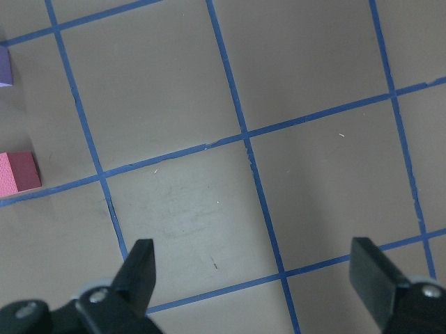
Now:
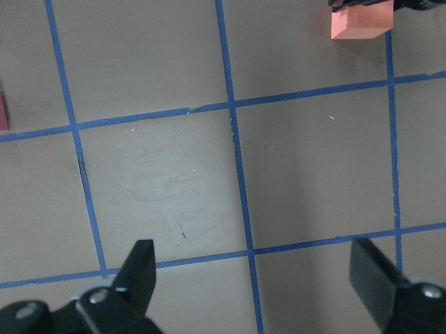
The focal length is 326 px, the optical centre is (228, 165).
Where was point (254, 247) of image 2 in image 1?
[285, 269]
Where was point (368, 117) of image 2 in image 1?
[377, 130]
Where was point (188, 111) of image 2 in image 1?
[205, 147]
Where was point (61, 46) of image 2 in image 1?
[83, 103]
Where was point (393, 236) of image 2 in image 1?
[420, 242]
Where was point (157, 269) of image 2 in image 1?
[194, 303]
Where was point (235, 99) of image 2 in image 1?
[248, 130]
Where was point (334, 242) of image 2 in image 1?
hidden
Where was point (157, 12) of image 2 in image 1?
[167, 62]
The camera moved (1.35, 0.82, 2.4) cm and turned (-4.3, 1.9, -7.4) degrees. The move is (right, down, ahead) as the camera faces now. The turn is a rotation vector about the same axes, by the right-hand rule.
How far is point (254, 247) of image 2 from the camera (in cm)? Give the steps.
In image 1: (285, 269)
Lens distortion: small
Without the rotation = (285, 269) rotated by (4.3, -1.9, 7.4) degrees = (261, 248)
Parallax in x = 261 - 254 = 7 px, too small to triangulate
Depth: about 52.4 cm
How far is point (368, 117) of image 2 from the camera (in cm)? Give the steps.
In image 1: (377, 130)
Lens distortion: small
Without the rotation = (377, 130) rotated by (4.3, -1.9, 7.4) degrees = (370, 125)
Parallax in y = 125 - 117 = 8 px, too small to triangulate
Depth: about 49.3 cm
